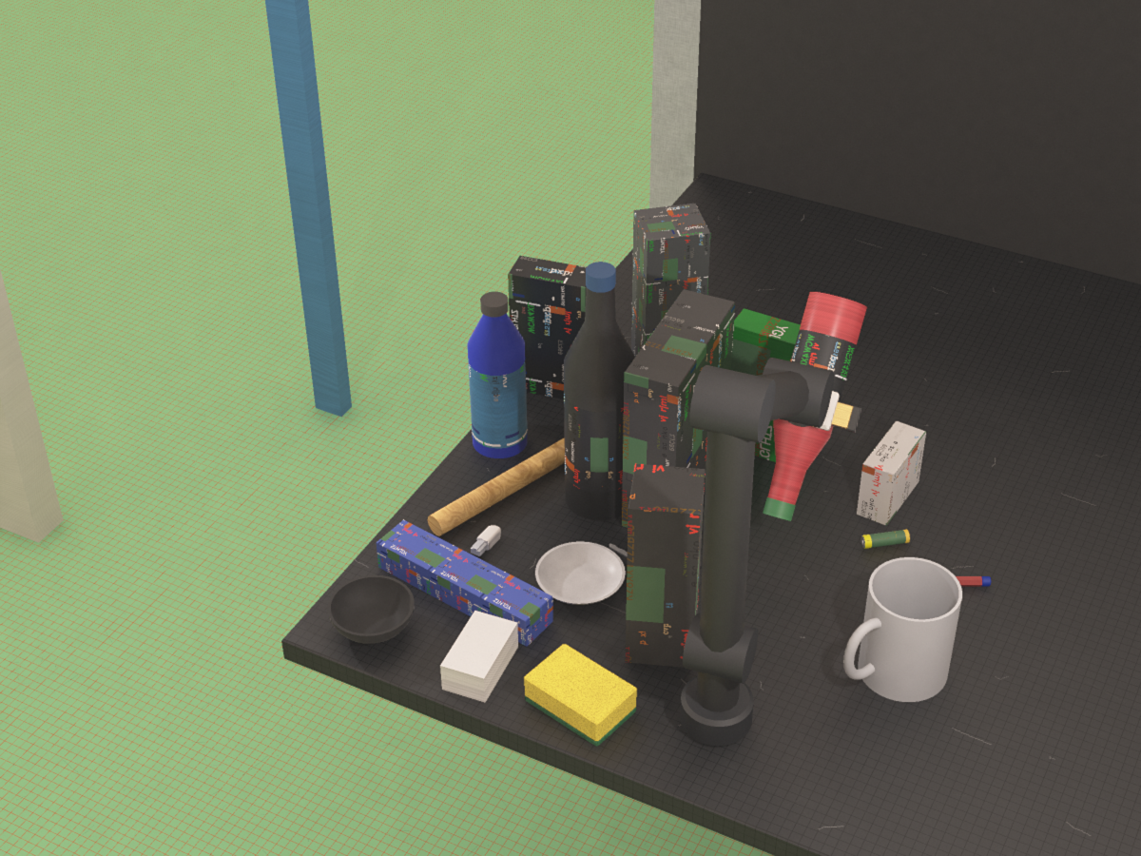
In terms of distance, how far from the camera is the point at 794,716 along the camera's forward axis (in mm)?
1699

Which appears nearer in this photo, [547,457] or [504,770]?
[547,457]

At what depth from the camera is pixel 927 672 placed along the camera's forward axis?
169.0 cm

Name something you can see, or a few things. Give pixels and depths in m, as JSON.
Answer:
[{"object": "mug", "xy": [904, 643], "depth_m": 1.664}, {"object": "box", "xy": [891, 473], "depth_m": 1.866}]

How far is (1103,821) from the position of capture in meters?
1.599

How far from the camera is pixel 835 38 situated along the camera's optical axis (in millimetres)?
2273

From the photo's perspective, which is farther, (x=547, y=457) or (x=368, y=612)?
(x=547, y=457)

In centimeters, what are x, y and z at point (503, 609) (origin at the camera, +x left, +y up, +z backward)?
(6.7, -18.1, -176.4)

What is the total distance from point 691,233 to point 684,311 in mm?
167

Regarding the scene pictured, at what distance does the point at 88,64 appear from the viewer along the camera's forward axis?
4557 mm

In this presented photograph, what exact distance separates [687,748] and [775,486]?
0.958ft

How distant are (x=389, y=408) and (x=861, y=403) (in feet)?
4.981

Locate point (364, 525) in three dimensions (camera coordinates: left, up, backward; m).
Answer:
(0.369, -0.175, -3.164)

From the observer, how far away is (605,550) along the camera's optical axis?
1.859 meters

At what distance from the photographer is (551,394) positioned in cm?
208.9

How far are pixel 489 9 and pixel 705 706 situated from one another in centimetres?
344.8

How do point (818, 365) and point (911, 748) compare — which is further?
point (818, 365)

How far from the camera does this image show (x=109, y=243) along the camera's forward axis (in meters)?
3.892
